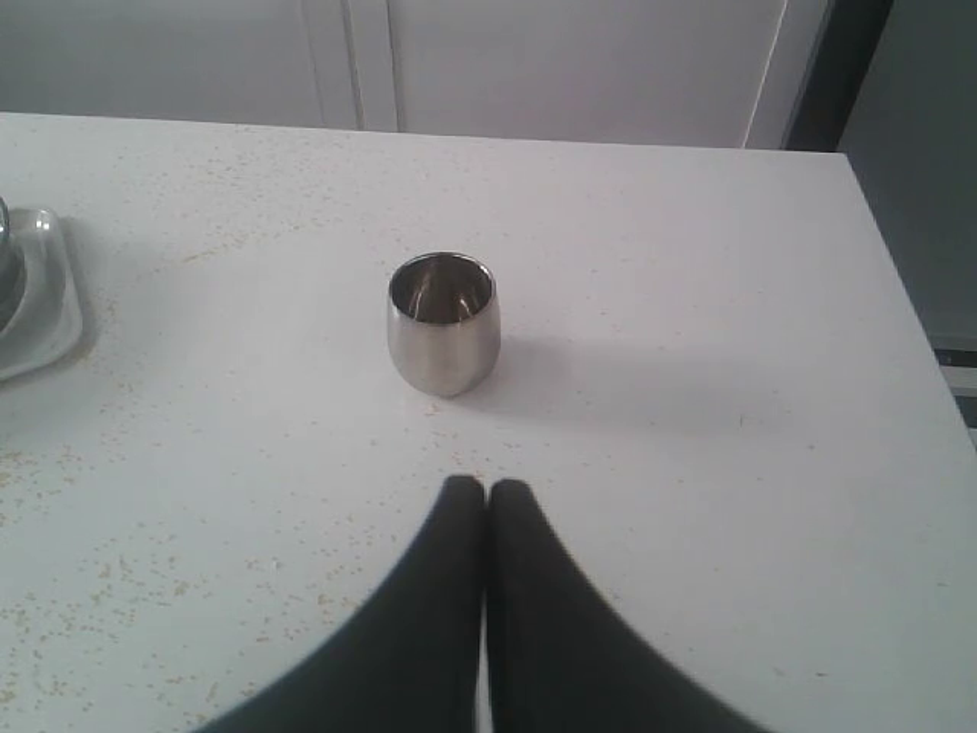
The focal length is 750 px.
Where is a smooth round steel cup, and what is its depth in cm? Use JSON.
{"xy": [443, 301], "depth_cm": 50.7}
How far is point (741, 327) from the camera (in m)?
0.545
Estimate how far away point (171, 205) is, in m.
0.655
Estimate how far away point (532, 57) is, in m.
1.122
